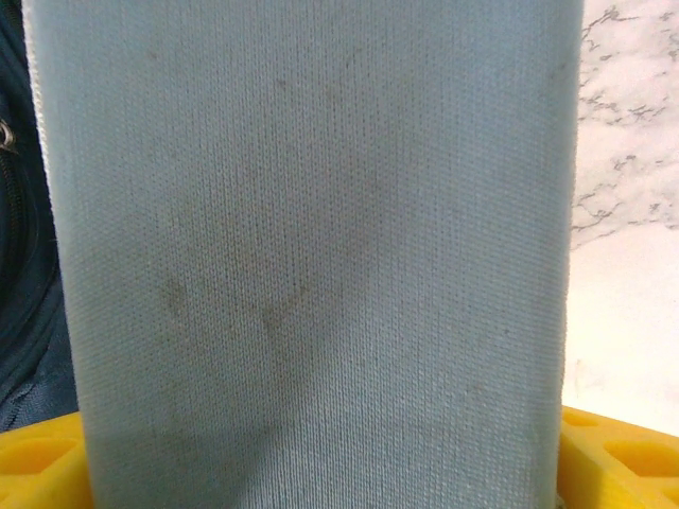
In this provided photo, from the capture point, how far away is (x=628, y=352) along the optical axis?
0.555 ft

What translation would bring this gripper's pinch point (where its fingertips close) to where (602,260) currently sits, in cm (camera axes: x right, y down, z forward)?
(10.9, -3.5, 7.9)

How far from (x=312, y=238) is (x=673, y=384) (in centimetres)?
18.2

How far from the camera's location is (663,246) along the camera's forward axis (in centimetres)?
16.5

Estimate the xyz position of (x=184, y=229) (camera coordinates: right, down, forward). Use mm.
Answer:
(-21, -4, 56)

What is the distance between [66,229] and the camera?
55mm

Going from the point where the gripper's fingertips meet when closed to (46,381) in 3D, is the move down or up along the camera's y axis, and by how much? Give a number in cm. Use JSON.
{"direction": "down", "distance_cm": 4.5}

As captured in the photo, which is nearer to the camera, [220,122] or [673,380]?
[220,122]

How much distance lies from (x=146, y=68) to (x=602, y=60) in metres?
0.188

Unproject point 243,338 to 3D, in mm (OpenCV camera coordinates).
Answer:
(-13, 11, 58)

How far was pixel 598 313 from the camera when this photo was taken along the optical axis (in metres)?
0.173

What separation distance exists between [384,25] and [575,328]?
0.166m

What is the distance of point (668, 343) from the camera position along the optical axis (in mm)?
165

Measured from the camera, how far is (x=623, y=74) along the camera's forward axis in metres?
0.170

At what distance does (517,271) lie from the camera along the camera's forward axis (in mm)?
56

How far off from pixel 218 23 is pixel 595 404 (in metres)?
0.195

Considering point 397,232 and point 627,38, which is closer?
point 397,232

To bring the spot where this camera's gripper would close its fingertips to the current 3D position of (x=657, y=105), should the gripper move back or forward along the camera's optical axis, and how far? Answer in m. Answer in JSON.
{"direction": "forward", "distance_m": 0.073}

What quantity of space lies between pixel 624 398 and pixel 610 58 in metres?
0.140

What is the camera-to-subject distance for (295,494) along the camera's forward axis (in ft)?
0.196

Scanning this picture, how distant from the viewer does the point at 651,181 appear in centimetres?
16.6

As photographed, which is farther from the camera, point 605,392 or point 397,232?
point 605,392

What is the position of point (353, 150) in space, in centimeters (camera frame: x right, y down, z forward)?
(0.2, -1.4, 5.5)

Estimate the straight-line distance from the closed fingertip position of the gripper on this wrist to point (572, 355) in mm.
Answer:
129
